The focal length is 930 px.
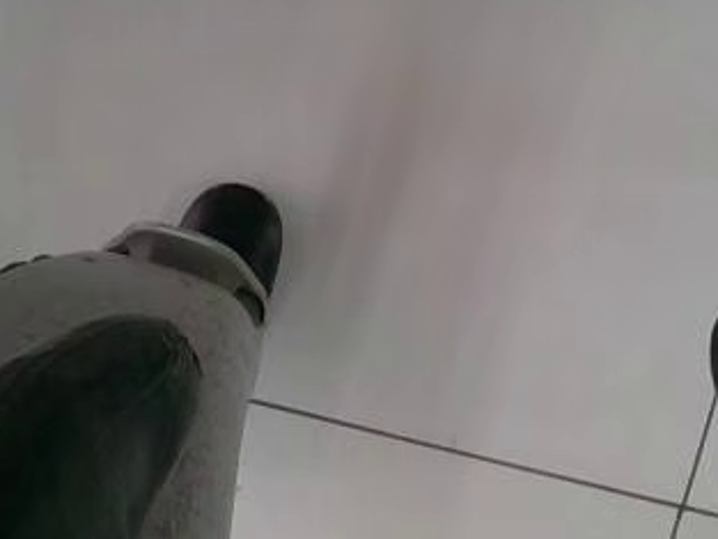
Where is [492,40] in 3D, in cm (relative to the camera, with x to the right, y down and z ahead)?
(8.5, -14.6, 58.6)

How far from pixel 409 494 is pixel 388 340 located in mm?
115

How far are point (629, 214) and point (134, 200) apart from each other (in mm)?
319

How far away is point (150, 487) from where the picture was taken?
0.298 ft

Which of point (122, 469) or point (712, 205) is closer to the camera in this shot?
point (122, 469)

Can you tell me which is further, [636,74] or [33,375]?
[636,74]

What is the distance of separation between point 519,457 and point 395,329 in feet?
0.390

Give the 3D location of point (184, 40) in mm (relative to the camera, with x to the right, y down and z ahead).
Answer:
(-106, -141, 571)

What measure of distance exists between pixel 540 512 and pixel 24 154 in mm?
416

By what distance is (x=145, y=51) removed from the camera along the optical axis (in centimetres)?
57.0

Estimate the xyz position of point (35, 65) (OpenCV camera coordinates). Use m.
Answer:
(-0.196, -0.124, 0.568)

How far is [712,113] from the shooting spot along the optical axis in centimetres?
60.4

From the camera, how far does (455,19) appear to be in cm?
58.2

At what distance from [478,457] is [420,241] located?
0.515 ft

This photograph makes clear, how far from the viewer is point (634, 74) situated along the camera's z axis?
1.959ft

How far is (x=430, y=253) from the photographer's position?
1.967ft

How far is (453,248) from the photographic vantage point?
600 mm

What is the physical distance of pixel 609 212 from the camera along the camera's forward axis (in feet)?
1.992

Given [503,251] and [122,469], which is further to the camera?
[503,251]

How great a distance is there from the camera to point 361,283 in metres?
0.601

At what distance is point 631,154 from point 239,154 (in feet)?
0.833
